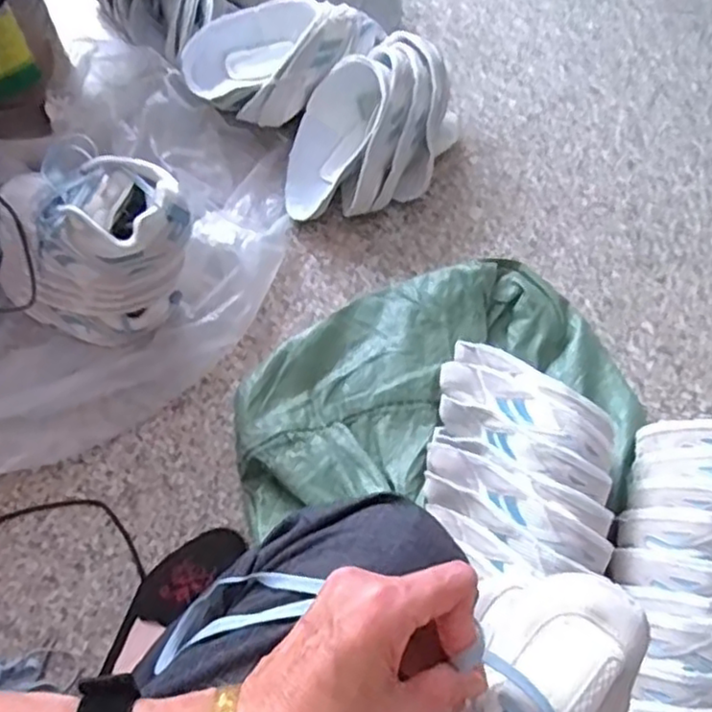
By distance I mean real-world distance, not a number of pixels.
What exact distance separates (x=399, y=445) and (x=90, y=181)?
463 millimetres

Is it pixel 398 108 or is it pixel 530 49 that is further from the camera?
pixel 530 49

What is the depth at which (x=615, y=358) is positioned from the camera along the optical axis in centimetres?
92.2

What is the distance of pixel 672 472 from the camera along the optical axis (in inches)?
29.00

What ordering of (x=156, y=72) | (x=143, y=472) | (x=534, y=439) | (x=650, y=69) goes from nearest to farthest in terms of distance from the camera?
(x=534, y=439) < (x=143, y=472) < (x=156, y=72) < (x=650, y=69)

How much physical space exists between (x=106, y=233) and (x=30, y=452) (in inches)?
11.29

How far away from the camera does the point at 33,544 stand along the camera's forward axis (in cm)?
77.4

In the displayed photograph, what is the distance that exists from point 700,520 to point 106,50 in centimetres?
104.6

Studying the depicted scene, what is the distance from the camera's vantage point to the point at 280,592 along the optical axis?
15.23 inches

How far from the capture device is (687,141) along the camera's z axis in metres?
1.10

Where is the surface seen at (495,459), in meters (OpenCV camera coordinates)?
(0.151, 0.112, 0.734)

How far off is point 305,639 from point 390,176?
783mm

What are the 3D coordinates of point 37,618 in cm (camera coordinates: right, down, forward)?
(-34.6, 28.5, 73.9)

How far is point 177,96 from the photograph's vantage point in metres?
1.02

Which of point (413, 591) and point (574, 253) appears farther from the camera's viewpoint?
point (574, 253)

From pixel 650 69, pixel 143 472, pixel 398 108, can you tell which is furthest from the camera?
pixel 650 69

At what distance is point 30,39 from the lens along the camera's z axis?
966 mm

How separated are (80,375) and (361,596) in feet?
2.15

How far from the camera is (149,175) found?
743mm

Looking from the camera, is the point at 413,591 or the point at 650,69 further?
the point at 650,69

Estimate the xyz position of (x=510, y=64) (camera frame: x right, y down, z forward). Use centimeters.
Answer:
(26.7, -50.5, 117.7)

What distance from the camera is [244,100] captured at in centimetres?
103.3

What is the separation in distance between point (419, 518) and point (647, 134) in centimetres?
94.0
